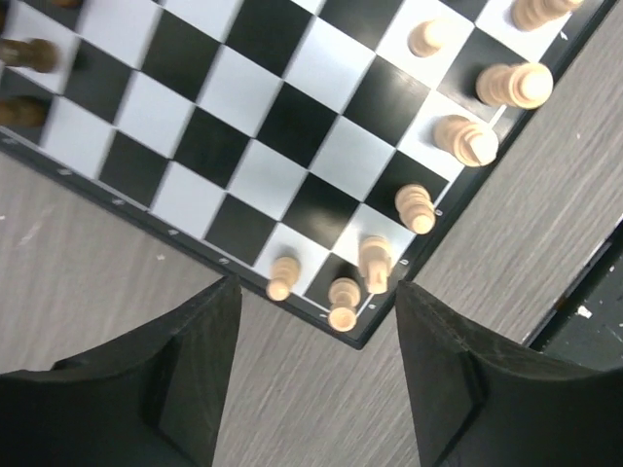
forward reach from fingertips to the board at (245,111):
9.7 cm.
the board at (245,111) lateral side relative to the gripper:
Left.
